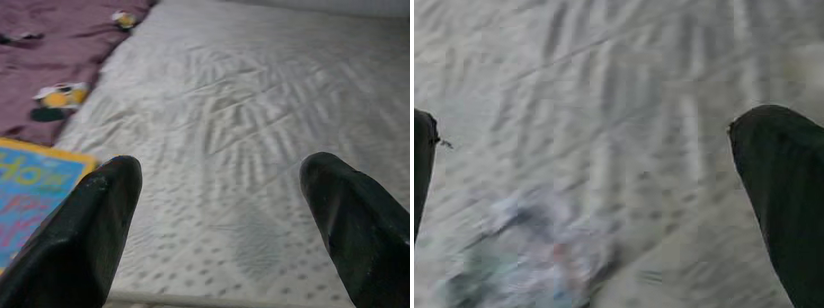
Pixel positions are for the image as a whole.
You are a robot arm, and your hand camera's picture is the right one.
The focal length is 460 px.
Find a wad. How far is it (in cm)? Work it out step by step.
Location: (530, 263)
Endpoints: (480, 232), (590, 295)
Span in the image = sqrt((590 - 480)^2 + (295 - 232)^2) = 127 px
Actual span: about 7.6 cm
Distance from the camera = focal length * actual span / span in the image = 460 * 7.6 / 127 = 27.5 cm
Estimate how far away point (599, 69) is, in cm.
43.4
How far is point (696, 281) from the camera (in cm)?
28.6
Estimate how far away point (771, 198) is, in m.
0.089
